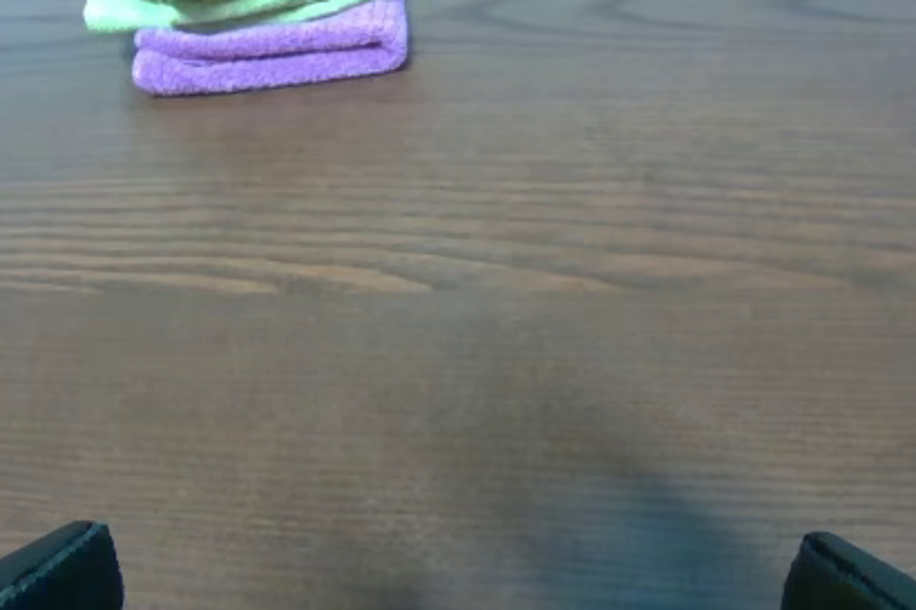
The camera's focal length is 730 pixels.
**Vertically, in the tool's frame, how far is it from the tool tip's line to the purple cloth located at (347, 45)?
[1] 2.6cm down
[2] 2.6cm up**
2

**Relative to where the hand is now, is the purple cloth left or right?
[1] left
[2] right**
1

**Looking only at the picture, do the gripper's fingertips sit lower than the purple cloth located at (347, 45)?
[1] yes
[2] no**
1

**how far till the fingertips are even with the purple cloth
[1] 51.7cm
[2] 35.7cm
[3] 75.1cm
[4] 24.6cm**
2

